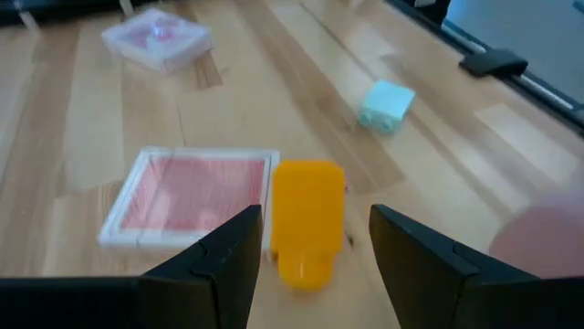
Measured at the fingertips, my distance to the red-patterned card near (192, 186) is 9 cm.
